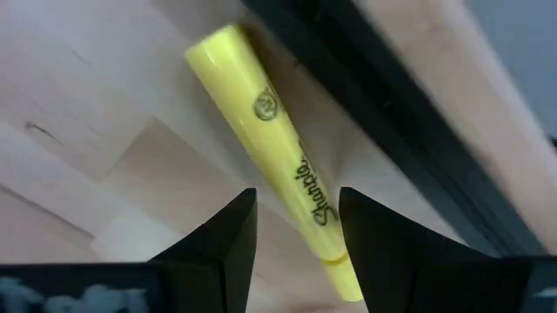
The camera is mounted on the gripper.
Q: Which way must you shift to be aligned with the black table rail at x=382, y=122: left or right?
A: right
Q: Where's the yellow capped marker at x=278, y=149 relative to you, gripper frame, all three ways?
A: left 1.0cm; up 2.5cm; back 0.8cm
Q: How far above or below the gripper's pointing line is the black table rail at x=382, y=122 in the wrist camera image?
A: up 3.4cm
